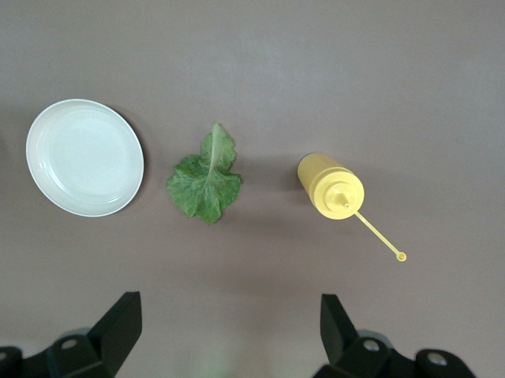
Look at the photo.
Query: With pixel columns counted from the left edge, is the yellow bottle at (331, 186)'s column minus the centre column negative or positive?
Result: Positive
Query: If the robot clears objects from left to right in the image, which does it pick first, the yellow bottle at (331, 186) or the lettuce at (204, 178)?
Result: The lettuce
